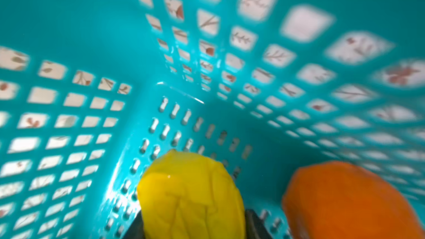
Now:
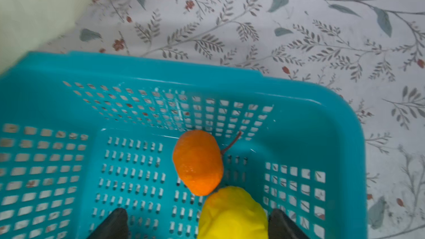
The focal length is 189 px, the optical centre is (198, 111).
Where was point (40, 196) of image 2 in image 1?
[32, 186]
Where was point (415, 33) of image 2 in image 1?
out of view
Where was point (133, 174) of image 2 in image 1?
hidden
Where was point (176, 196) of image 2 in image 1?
hidden
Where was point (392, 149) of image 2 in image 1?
out of view
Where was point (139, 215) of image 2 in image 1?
hidden
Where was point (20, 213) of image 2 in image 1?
out of view
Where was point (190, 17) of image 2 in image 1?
out of view
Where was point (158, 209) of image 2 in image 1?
out of view
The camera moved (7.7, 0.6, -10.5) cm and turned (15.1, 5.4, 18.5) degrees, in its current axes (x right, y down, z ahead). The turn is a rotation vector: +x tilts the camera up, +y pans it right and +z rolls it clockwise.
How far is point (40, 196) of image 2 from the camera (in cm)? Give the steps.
Same point in image 1: (32, 186)
Lens distortion: small, but non-square pixels can throw off triangulation
Estimated depth ≈ 17.2 cm
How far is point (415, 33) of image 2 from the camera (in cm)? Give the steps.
Same point in image 1: out of view, so can't triangulate
Estimated depth ≈ 23.0 cm
